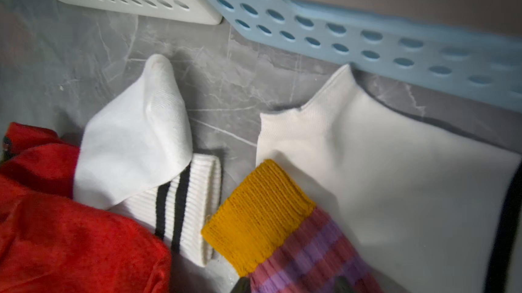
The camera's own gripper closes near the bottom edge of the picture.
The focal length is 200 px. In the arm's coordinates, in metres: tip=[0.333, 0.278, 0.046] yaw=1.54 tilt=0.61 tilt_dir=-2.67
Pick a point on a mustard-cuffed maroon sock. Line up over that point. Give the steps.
Mustard-cuffed maroon sock: pixel (278, 233)
Where the gripper would land: (294, 276)
Error right in the image ≈ -0.010 m
Error up in the image ≈ 0.020 m
Image right, in the arm's axes = (cos(yaw), sin(yaw)) = (cos(1.54), sin(1.54)) = (0.031, 1.000)
Image up, in the arm's axes = (-sin(yaw), cos(yaw)) = (-1.000, 0.031)
Move = error right × image right + error up × image up = -0.010 × (0.031, 1.000) + 0.020 × (-1.000, 0.031) = (-0.020, -0.009) m
Goal = tip + move = (0.333, 0.278) + (-0.020, -0.009) = (0.313, 0.269) m
Length of the move = √((-0.020)² + (-0.009)²) = 0.022 m
Lined up before moving (within 0.02 m)? 0.022 ≥ 0.02, so no
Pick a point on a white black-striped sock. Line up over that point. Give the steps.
White black-striped sock: pixel (411, 190)
Where the gripper would land: (294, 276)
Error right in the image ≈ 0.058 m
Error up in the image ≈ 0.043 m
Image right, in the arm's axes = (cos(yaw), sin(yaw)) = (cos(1.54), sin(1.54)) = (0.031, 1.000)
Image up, in the arm's axes = (-sin(yaw), cos(yaw)) = (-1.000, 0.031)
Move = error right × image right + error up × image up = 0.058 × (0.031, 1.000) + 0.043 × (-1.000, 0.031) = (-0.041, 0.059) m
Goal = tip + move = (0.333, 0.278) + (-0.041, 0.059) = (0.292, 0.337) m
Length of the move = √((-0.041)² + 0.059²) = 0.072 m
Lined up before moving (within 0.02 m)? 0.072 ≥ 0.02, so no
